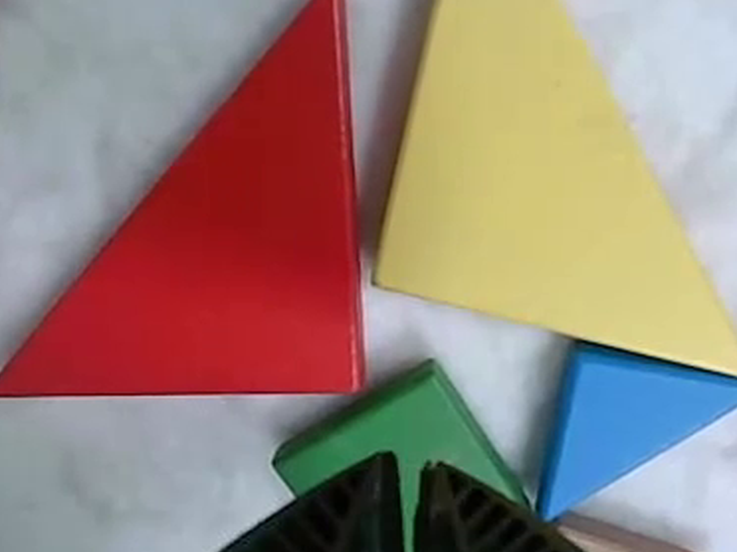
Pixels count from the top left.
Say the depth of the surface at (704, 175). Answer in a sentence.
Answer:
In this image, the depth of the surface at (704, 175) is roughly 151 mm.
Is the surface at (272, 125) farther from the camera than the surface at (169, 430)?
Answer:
No
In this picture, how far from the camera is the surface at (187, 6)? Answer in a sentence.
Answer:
The range from the camera to the surface at (187, 6) is 152 mm.
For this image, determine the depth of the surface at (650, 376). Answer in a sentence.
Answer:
The distance from the camera to the surface at (650, 376) comes out to 150 mm.
